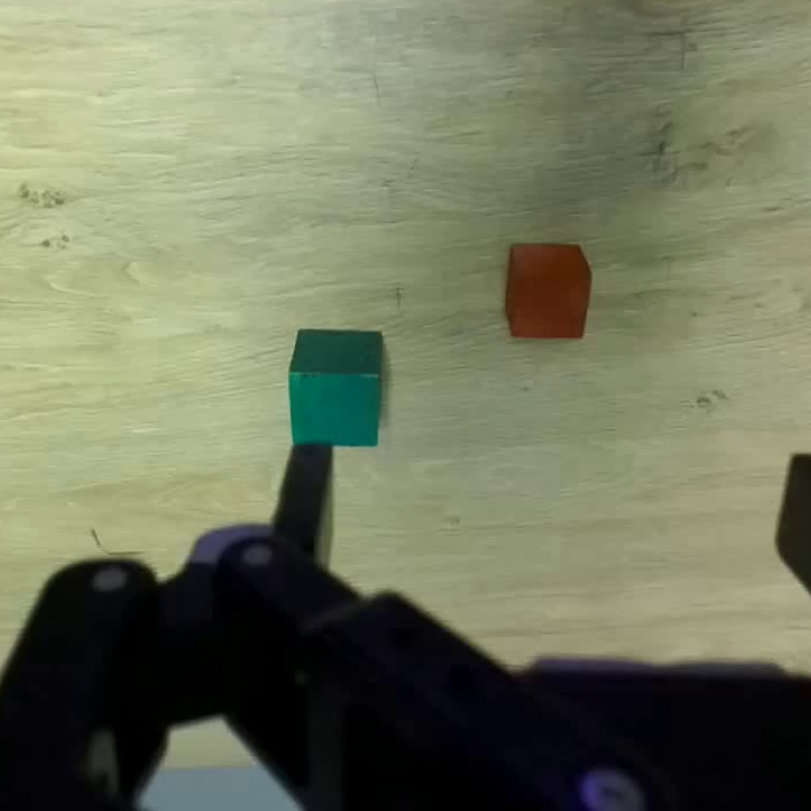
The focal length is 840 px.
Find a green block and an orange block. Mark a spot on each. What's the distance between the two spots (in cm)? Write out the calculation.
Green block: at (339, 355), depth ≈ 48.0 cm
Orange block: at (547, 292), depth ≈ 44.5 cm
Gap in the image plane ≈ 11.7 cm
Depth gap = 48.0 - 44.5 = 3.5 cm
Distance = √(gap in the image plane² + depth gap²) = √(11.7² + 3.5²) = 12.2 cm
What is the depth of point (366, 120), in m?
0.43
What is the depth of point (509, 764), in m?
0.07
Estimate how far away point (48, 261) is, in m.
0.47
